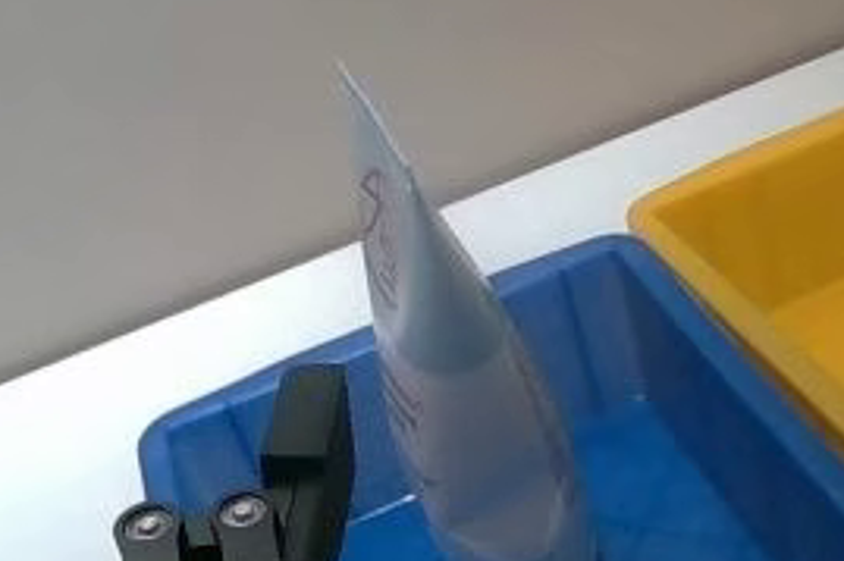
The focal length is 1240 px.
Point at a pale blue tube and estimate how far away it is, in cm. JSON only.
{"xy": [456, 412], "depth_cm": 32.5}
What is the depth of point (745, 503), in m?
0.383
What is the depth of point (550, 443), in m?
0.345
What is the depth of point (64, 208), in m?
0.522
